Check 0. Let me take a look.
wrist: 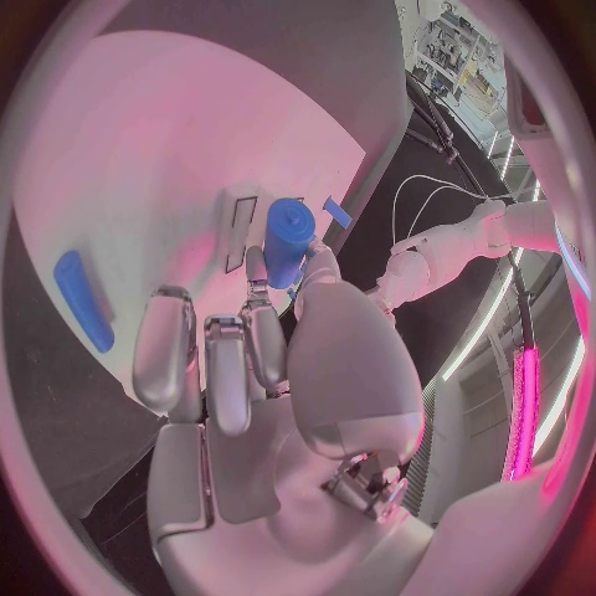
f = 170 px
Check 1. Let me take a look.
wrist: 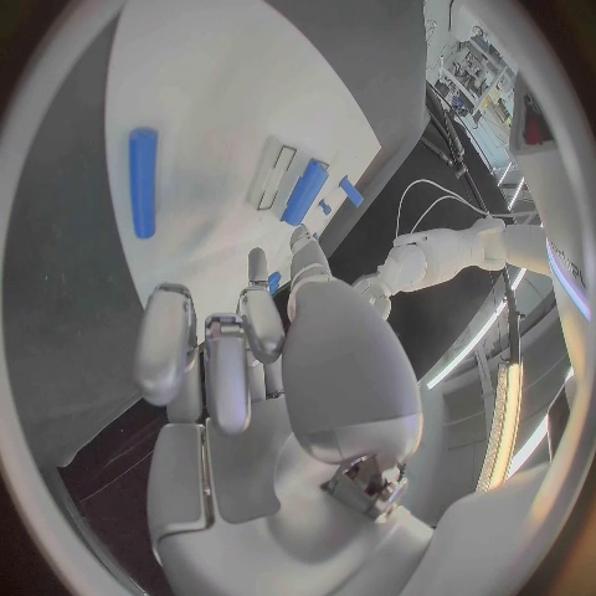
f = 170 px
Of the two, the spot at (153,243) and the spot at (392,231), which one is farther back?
The spot at (392,231)

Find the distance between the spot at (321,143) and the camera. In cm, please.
15.3 cm

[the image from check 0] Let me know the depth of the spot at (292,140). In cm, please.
11.5 cm

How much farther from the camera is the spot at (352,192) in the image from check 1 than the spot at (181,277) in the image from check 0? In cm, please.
12.8 cm

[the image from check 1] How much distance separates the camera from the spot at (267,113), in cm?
9.1 cm

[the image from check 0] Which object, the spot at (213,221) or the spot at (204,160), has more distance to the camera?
The spot at (213,221)

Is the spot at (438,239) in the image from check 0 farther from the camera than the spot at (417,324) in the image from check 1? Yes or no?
No

